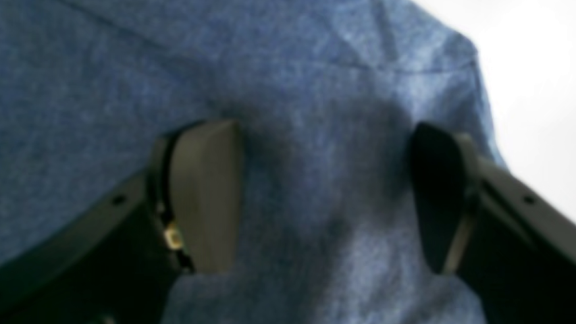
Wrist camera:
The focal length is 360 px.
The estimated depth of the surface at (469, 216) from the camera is 3.1 in.
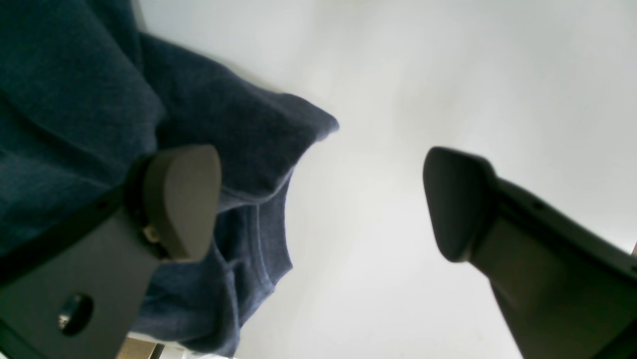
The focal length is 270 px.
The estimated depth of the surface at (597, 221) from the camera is 11.2 in.
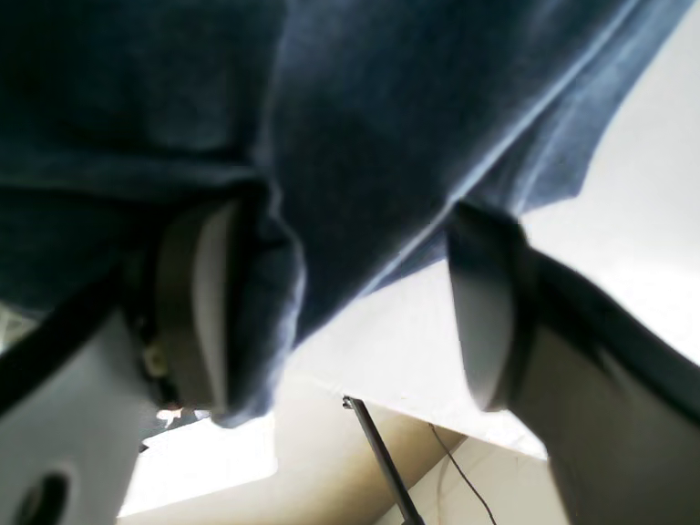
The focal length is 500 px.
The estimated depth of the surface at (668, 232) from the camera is 6.8 in.
